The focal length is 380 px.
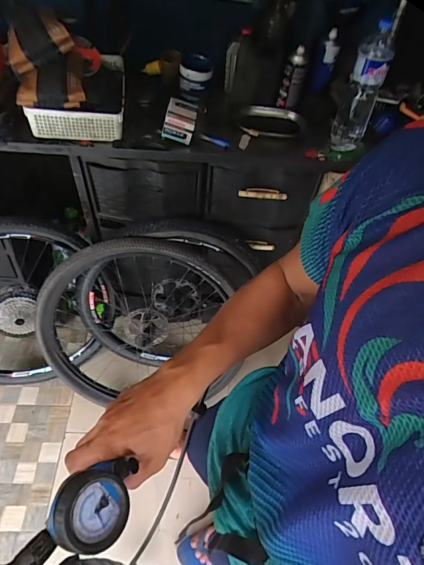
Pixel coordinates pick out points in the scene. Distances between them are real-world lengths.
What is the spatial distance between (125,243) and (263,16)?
72.8 cm

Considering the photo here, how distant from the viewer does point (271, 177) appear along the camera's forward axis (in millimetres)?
1051

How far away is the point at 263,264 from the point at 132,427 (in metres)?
0.913

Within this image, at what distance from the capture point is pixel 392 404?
234 mm

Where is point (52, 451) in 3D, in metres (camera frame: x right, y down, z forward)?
(-0.556, 0.589, 1.325)

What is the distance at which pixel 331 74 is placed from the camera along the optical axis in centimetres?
115.2

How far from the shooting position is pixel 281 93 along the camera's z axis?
113.4 cm

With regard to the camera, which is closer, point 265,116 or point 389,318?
point 389,318

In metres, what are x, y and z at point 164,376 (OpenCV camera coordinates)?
(-0.052, 0.104, 0.421)

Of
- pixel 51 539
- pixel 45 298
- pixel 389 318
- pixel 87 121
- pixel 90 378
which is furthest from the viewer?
pixel 90 378

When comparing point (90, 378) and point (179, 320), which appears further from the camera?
point (90, 378)

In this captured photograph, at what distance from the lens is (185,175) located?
1068mm

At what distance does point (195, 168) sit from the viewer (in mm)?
1042

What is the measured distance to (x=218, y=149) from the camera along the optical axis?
102.6 cm

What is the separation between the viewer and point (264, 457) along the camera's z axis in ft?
1.362

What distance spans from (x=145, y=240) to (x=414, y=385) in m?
0.966

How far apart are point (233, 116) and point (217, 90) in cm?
14.0

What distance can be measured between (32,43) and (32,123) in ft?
0.595

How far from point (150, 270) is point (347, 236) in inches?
45.21

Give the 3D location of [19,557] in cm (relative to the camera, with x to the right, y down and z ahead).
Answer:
(-15.8, 22.7, 31.2)

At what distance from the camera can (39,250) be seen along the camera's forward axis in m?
1.314

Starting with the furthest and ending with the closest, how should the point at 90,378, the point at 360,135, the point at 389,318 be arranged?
the point at 90,378 → the point at 360,135 → the point at 389,318
